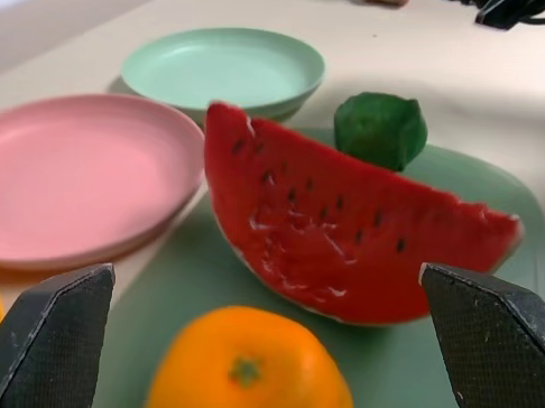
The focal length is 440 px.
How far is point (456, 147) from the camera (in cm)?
34.3
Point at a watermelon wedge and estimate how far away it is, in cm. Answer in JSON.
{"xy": [338, 232], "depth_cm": 20.2}
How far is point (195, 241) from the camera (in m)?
0.28
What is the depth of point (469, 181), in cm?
30.9
